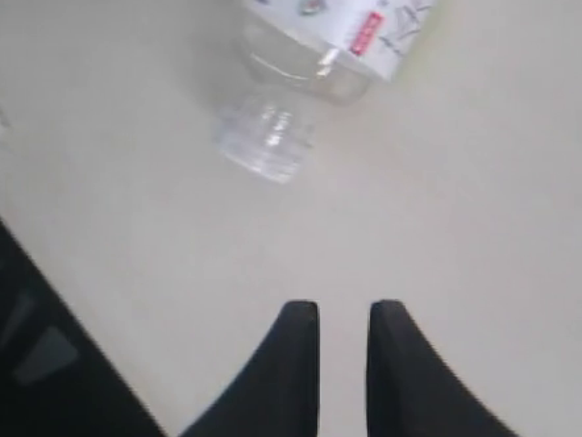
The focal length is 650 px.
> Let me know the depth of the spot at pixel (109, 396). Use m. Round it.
~0.36 meters
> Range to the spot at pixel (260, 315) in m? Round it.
~0.32 meters
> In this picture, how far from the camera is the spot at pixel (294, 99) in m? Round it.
~0.31 meters
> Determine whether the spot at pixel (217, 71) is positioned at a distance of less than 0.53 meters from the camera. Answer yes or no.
Yes
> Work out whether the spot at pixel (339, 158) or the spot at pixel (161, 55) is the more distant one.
The spot at pixel (161, 55)
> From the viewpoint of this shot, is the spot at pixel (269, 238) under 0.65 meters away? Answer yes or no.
Yes
